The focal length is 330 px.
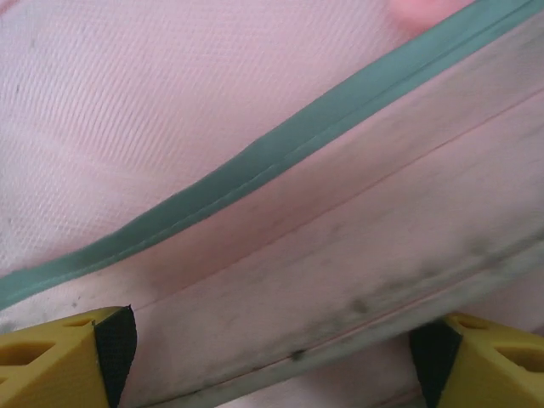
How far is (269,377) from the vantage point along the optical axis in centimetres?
8.7

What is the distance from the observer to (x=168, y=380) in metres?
0.095

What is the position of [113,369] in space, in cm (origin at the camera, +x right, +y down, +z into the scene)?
(-4.1, 4.2, 8.4)

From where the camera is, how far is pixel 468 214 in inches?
3.33

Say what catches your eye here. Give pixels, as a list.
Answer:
- grey-green band (256, 162)

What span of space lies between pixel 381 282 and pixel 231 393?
50mm

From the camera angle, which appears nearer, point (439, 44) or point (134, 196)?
point (439, 44)

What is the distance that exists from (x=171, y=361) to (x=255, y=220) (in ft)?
0.159

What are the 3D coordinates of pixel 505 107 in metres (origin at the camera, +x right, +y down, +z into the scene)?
(0.062, -0.025, 0.087)

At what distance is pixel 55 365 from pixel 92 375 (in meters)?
0.014

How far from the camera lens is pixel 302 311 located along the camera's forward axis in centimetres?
9.0

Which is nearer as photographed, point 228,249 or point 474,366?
point 474,366

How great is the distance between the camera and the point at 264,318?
93 mm

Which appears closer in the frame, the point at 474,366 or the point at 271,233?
the point at 474,366

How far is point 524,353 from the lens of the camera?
7.1 centimetres

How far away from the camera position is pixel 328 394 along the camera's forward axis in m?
0.103

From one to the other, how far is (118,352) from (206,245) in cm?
3.9

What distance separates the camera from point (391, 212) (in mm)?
92
